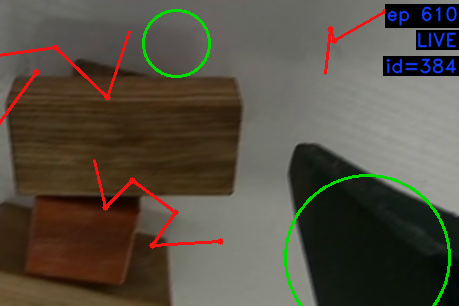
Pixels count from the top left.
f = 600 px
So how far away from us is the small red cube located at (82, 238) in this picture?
The camera is separated from the small red cube located at (82, 238) by 16.7cm.
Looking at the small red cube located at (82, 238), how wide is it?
A grasp on the small red cube located at (82, 238) requires a jaw opening of about 2.9cm.
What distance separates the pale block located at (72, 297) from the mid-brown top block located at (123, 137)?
In the real scene, the pale block located at (72, 297) and the mid-brown top block located at (123, 137) are separated by 6.0cm, point to point.
